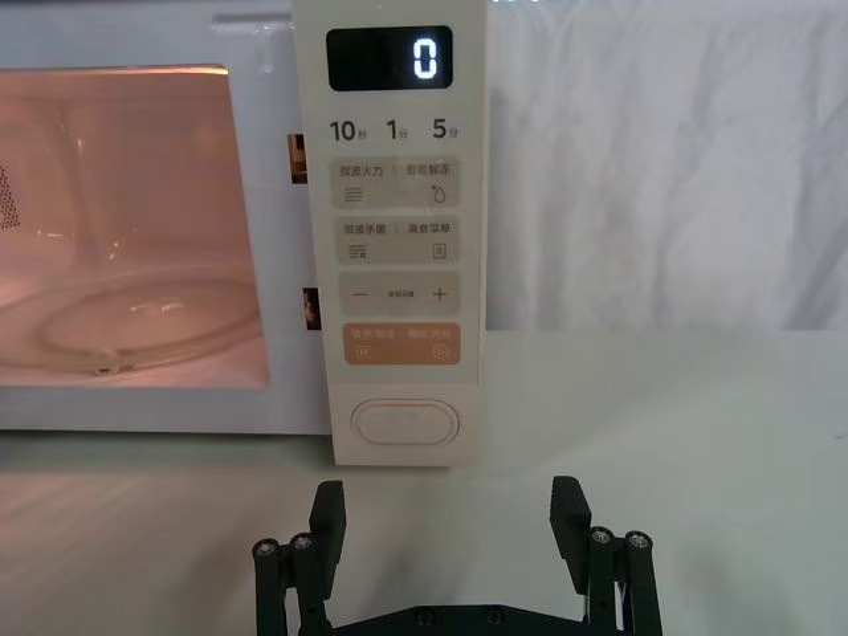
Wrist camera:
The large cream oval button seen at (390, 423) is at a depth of 281 millimeters.
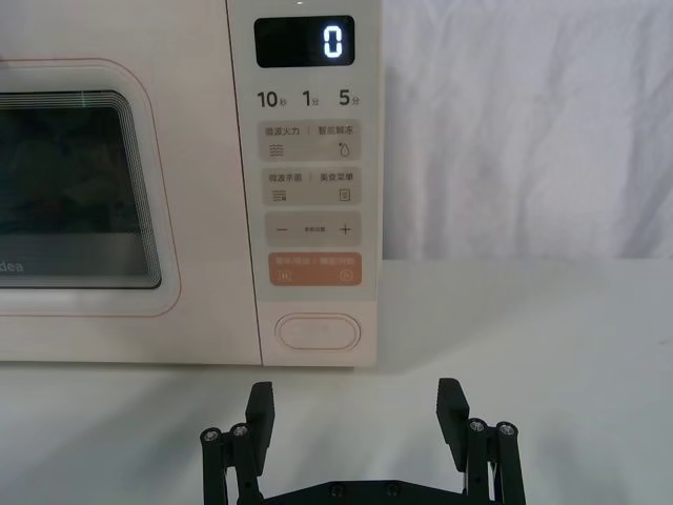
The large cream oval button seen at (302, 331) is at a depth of 281 millimeters.
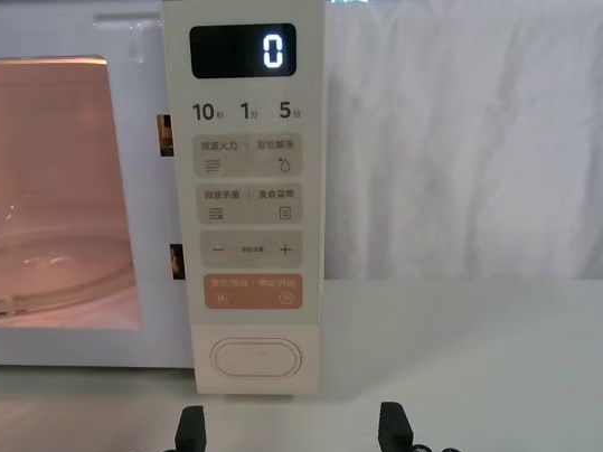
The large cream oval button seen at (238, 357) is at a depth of 281 millimeters.
